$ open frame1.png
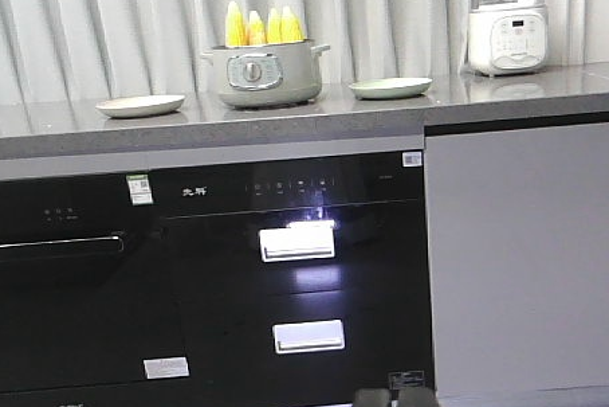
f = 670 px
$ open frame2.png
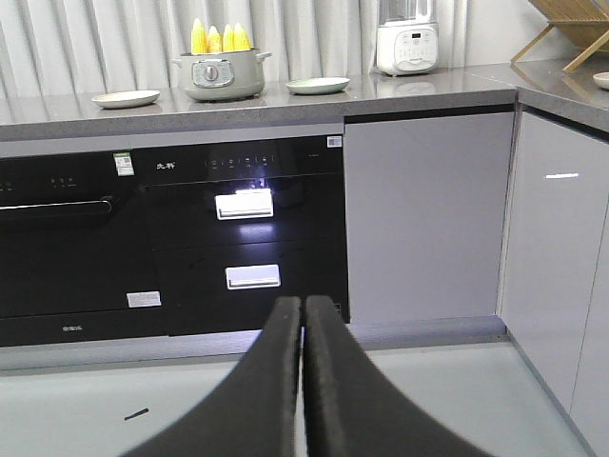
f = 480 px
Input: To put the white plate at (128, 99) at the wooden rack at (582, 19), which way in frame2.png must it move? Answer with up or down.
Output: up
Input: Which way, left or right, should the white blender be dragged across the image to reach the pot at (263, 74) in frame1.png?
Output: left
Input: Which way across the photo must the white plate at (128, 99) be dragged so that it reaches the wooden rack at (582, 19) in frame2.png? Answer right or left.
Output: right
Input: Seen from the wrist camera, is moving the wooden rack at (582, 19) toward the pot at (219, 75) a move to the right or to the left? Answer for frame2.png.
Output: left
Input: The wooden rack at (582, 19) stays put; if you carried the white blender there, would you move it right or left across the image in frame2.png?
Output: right
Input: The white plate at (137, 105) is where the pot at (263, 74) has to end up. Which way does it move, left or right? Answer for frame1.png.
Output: left
